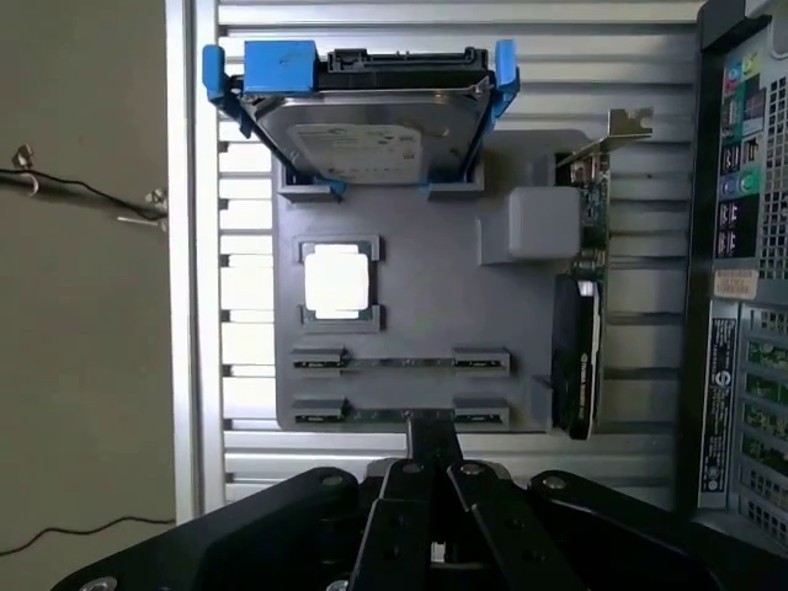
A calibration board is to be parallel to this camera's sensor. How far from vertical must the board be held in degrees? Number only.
88
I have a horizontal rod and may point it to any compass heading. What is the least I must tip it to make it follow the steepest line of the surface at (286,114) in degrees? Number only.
87
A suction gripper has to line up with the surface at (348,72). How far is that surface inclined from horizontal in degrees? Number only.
5
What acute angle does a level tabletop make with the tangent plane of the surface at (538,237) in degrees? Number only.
6
